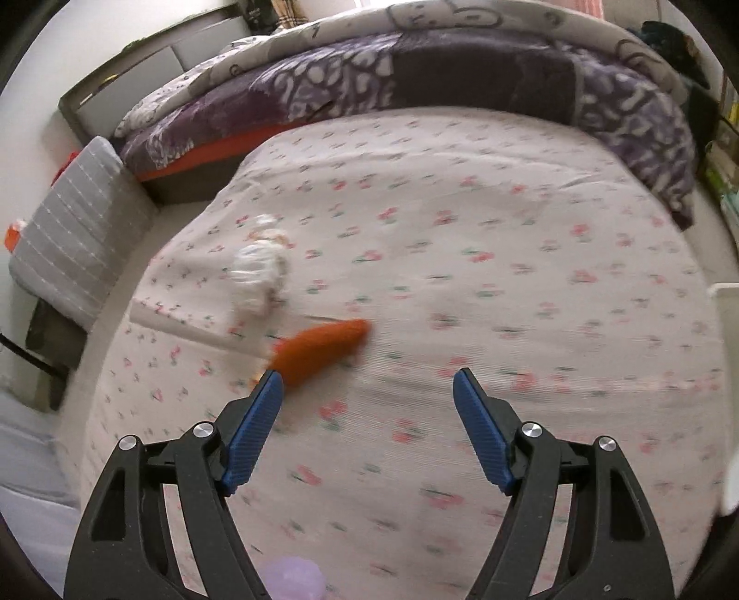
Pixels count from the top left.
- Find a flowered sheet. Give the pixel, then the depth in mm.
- x=462, y=258, 183 mm
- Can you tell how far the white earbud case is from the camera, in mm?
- I can't see the white earbud case here.
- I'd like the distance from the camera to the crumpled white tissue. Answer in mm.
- 183 mm.
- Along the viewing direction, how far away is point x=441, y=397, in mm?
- Around 144 mm.
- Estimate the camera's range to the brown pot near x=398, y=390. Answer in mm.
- I'd need a view that shows the brown pot, and this one doesn't.
